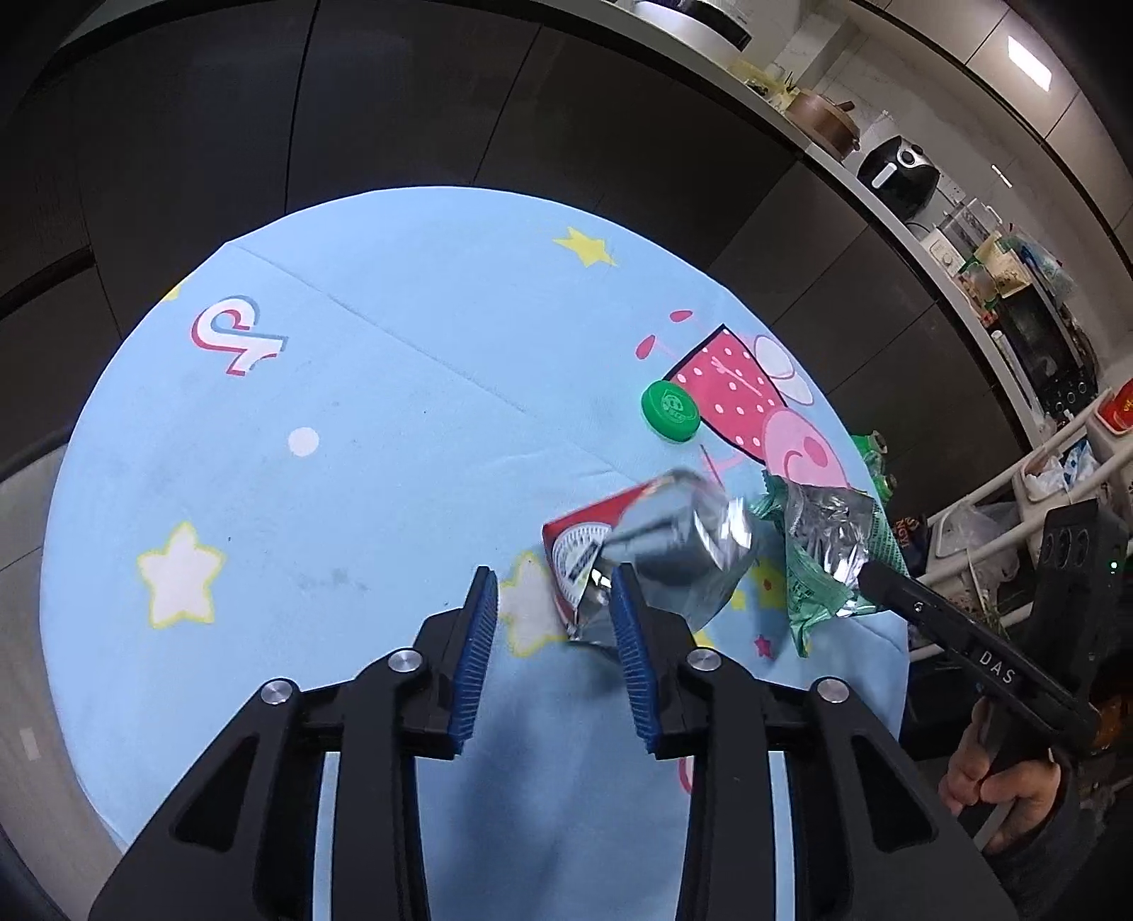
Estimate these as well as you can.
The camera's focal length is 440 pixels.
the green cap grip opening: 3.8 centimeters
